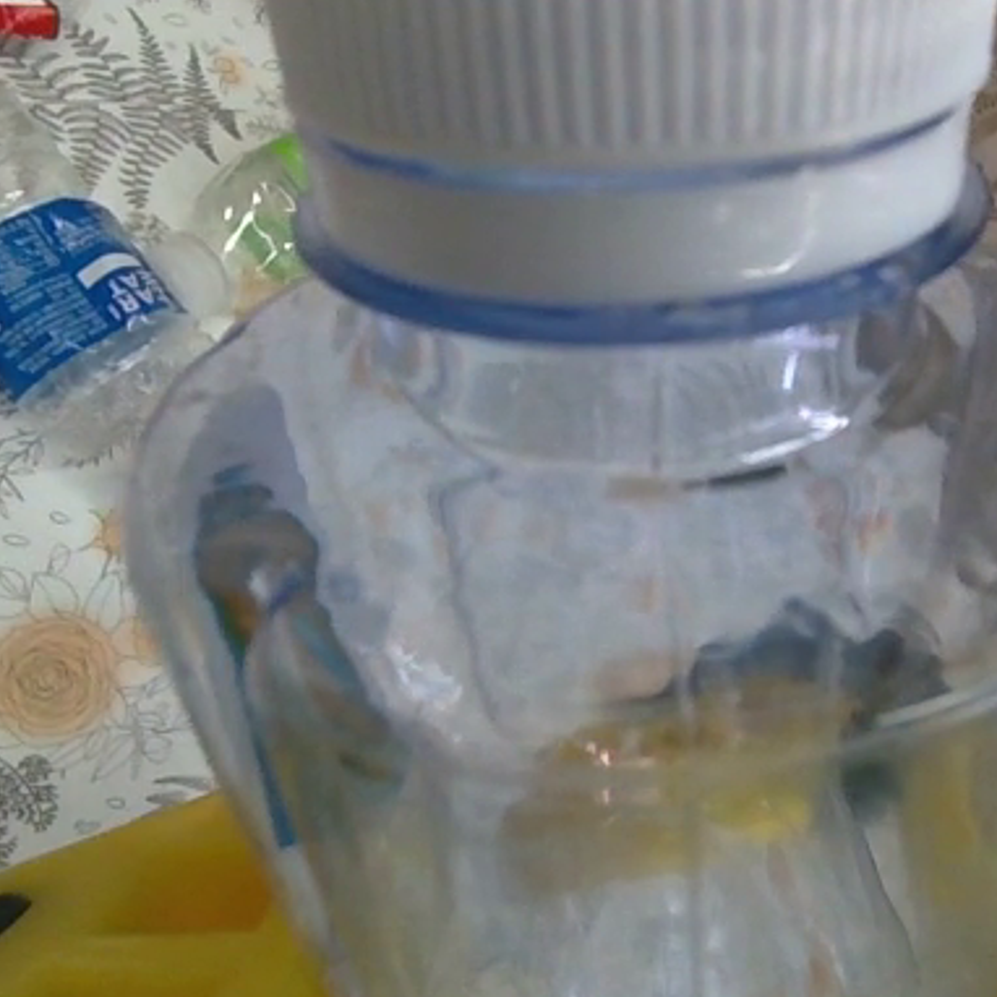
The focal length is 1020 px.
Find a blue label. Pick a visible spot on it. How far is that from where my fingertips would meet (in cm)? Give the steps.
Where the fingertips would meet: at (670, 778), depth ≈ 9.4 cm
Blue label: at (53, 280), depth ≈ 32.3 cm
Forward = object depth − fingertip depth = 32.3 − 9.4 = 22.9 cm
Right of the fingertips ≈ -19.3 cm
Down from the fingertips ≈ -7.5 cm
Distance = √(forward² + right² + down²) = √(22.9² + (-19.3)² + (-7.5)²) = 30.9 cm
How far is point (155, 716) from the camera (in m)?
0.350
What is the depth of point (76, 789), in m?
0.327
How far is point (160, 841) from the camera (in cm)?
7.2
